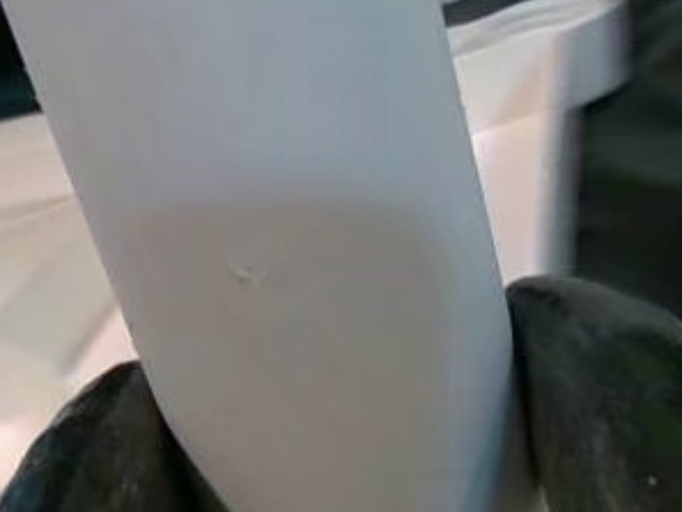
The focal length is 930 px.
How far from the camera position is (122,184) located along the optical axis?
7.2 centimetres

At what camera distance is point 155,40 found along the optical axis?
67mm

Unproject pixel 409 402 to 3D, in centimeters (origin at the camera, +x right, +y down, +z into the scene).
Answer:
(0.5, 1.2, 7.5)

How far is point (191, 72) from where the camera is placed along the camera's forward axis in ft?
0.22

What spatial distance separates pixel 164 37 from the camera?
0.07m

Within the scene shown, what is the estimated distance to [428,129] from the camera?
74 mm

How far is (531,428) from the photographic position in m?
0.09

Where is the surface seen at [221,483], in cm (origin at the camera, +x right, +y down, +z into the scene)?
(-1.1, 2.0, 8.1)

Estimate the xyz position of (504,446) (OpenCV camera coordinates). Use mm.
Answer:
(14, 17, 82)

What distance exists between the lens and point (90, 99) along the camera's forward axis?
0.232ft

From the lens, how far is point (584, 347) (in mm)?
81

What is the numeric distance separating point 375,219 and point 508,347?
20 mm

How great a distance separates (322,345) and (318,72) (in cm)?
2.1

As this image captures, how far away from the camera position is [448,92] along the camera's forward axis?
7.7cm
